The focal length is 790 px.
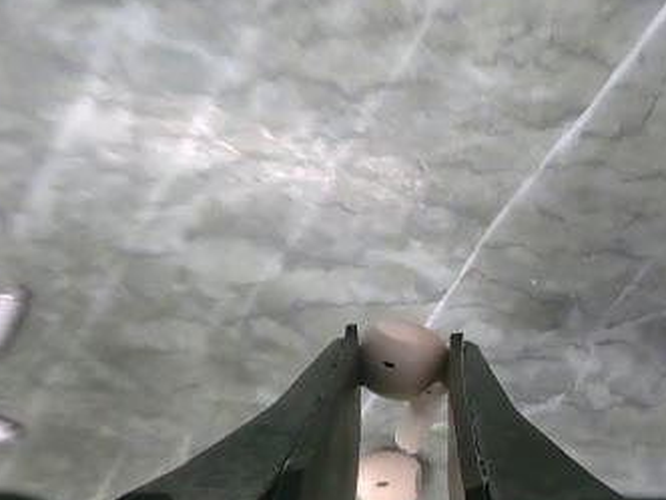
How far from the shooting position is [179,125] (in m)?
0.202

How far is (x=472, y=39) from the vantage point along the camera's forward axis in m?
0.172

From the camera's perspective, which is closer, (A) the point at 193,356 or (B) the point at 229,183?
(B) the point at 229,183

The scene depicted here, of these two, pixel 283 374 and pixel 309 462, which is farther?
pixel 283 374

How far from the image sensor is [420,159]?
18.5cm

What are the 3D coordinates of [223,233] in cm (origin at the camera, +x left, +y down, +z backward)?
(2.8, -0.4, -20.9)

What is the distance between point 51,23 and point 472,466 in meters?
0.166

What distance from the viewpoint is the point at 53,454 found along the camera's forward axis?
254 mm

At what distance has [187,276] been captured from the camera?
0.710 ft

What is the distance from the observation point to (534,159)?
17.6 centimetres

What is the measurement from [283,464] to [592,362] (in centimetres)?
12.1

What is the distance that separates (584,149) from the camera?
6.75 inches

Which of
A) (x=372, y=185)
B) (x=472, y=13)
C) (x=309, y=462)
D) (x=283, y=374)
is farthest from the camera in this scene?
(x=283, y=374)

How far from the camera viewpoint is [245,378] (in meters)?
0.222

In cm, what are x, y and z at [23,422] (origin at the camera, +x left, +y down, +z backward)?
(9.4, 5.3, -25.4)

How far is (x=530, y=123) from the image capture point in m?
0.174

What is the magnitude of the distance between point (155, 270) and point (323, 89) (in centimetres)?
7.0

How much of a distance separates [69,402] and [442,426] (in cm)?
17.5

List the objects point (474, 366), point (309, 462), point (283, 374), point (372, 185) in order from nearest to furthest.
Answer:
point (309, 462) → point (474, 366) → point (372, 185) → point (283, 374)

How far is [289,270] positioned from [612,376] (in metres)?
0.085

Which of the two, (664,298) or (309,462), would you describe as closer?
(309,462)

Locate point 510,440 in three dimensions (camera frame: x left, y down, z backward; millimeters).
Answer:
(-21, 23, -92)

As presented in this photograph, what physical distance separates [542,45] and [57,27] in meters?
0.119
